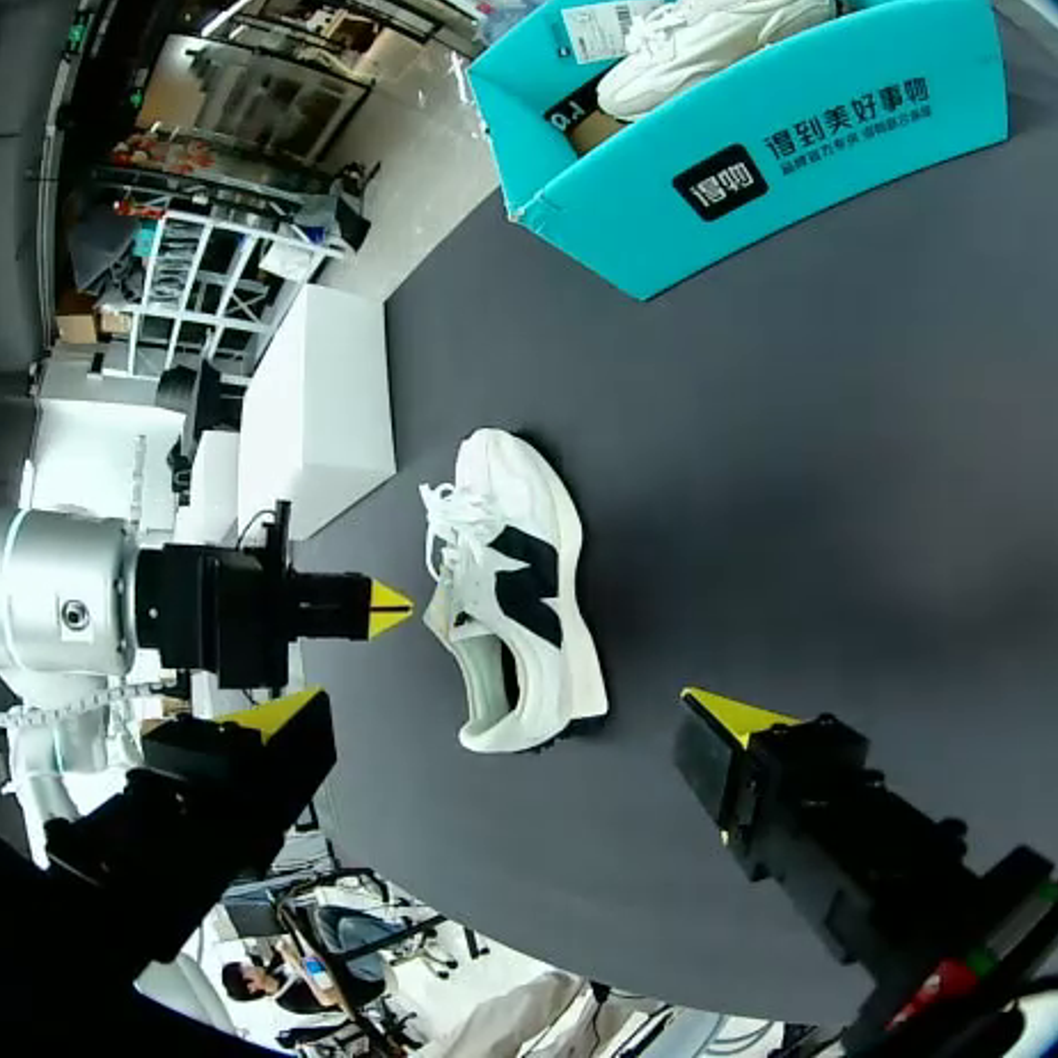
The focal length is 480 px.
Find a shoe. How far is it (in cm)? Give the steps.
Position in the image: (504, 525)
Opposite edges: (433, 601), (574, 579)
Size in the image = √((574 − 433)² + (601 − 579)²) = 143 px
Physical size ≈ 11.8 cm
Depth = focal length × physical size ÷ size in the image = 480 × 11.8 ÷ 143 = 39.6 cm
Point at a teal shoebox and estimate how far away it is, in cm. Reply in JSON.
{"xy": [642, 223], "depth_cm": 27.7}
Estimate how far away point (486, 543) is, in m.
0.391
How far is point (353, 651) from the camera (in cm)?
74.0
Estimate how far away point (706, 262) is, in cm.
31.9
